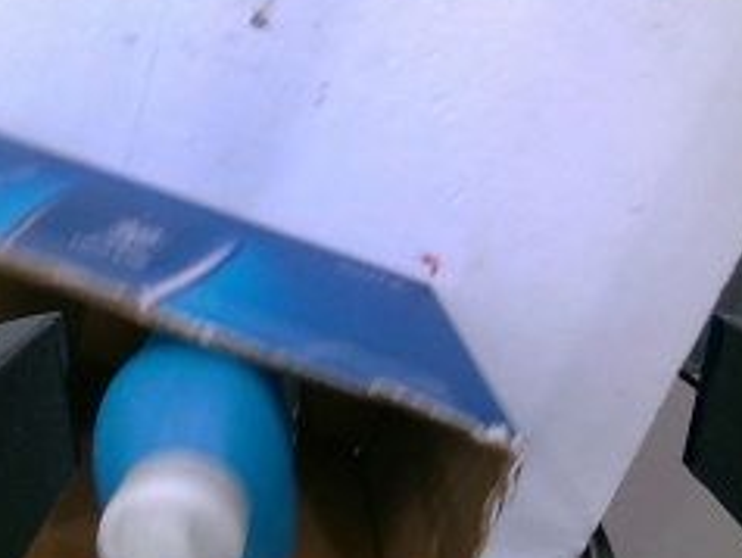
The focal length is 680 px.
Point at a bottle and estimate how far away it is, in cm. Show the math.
Location: (194, 419)
Opposite edges: (95, 472), (291, 472)
Size in the image = 291 - 95 = 196 px
Actual size ~ 5.1 cm
Distance from the camera = focal length * actual size / size in the image = 680 * 5.1 / 196 = 17.7 cm
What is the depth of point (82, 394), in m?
0.312
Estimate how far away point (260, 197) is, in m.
0.323
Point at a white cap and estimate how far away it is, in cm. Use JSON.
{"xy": [173, 537], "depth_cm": 15.0}
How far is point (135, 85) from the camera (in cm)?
30.6
